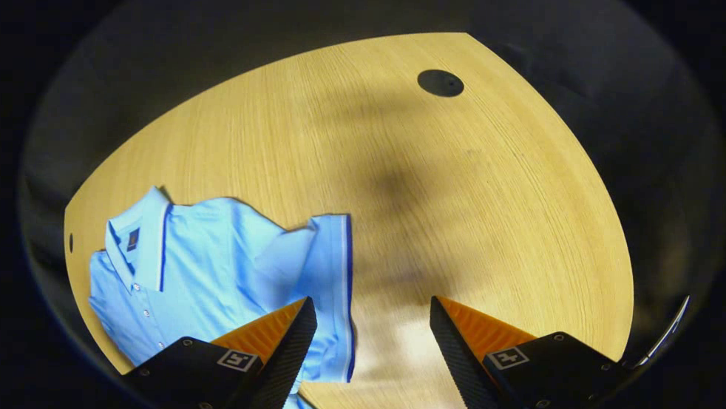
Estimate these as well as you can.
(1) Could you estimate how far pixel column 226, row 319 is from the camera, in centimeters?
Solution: 15.6
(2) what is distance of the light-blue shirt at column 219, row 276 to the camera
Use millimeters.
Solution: 169
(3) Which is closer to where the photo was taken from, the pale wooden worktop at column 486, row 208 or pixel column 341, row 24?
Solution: pale wooden worktop at column 486, row 208
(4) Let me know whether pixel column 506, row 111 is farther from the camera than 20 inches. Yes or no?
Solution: no
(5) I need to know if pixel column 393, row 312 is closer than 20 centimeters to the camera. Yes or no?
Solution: yes
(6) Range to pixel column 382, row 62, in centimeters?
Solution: 24.0
